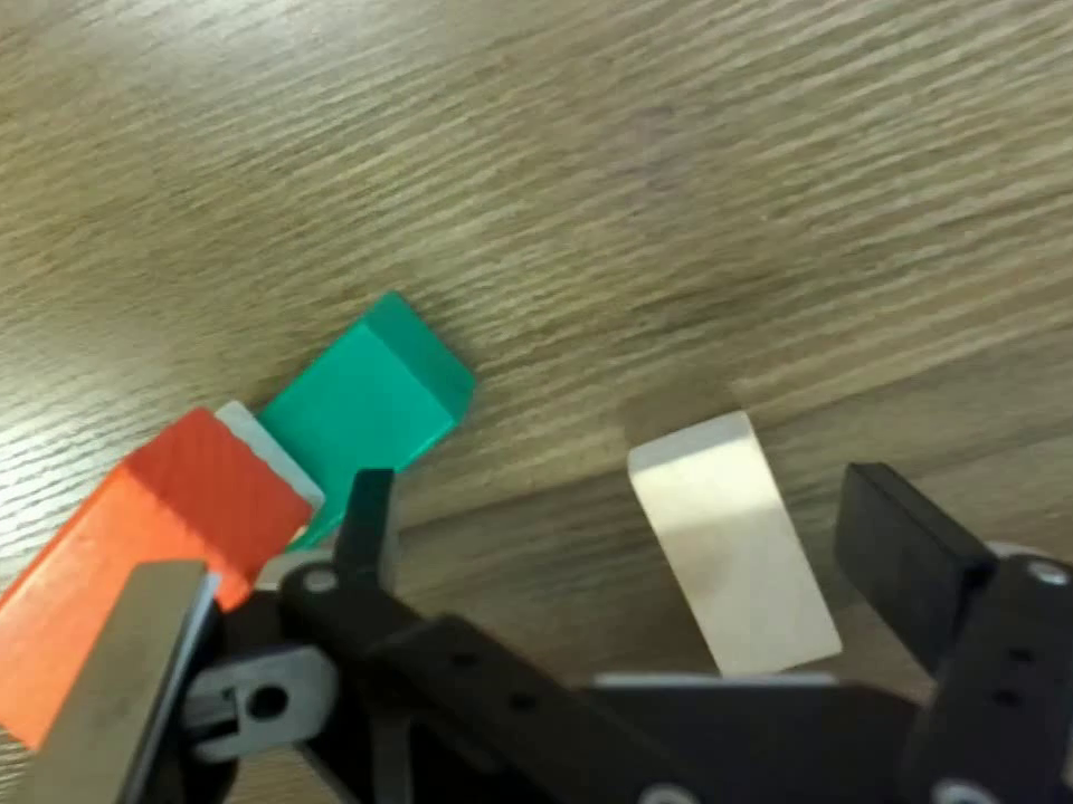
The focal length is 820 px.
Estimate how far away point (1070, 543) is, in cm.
19.1
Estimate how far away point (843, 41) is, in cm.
16.2
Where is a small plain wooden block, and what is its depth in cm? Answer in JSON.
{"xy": [733, 548], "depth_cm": 18.7}
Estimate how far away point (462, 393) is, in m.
0.180
